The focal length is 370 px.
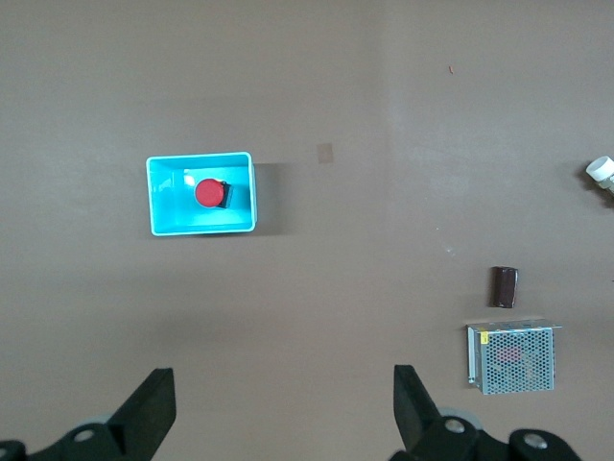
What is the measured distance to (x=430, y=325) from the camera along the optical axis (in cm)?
59.0

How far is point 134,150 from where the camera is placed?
0.573m

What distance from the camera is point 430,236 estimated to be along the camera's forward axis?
58.0 centimetres

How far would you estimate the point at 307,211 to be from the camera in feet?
1.899

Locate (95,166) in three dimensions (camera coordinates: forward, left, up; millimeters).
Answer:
(575, 334, 106)

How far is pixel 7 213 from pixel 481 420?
32.54 inches

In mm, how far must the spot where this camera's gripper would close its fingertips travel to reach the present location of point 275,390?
476

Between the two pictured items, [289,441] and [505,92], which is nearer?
[505,92]

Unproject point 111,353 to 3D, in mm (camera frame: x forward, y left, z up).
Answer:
(595, 320, -192)

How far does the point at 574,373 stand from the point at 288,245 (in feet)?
1.654

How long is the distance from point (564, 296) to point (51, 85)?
2.842 feet

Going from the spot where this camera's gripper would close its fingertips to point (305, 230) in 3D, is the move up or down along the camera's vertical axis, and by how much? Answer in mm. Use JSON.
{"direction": "up", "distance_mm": 68}

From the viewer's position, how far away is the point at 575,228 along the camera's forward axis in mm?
578

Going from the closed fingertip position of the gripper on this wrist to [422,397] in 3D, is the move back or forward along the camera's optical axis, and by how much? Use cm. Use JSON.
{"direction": "back", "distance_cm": 4.2}

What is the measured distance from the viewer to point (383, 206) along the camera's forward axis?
0.578 metres

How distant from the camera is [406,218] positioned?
579 millimetres

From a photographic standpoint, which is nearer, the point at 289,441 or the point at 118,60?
the point at 118,60

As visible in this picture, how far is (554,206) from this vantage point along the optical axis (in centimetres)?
57.6

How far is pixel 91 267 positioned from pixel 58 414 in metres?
0.251

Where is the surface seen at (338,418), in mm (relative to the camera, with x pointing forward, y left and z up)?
(602, -46, -298)

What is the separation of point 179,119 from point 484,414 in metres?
0.674

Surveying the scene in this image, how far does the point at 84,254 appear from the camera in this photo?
0.584 m

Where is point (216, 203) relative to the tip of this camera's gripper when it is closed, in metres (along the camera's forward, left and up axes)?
(0.339, 0.116, 0.105)

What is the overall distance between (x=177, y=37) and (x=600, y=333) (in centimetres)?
80.7
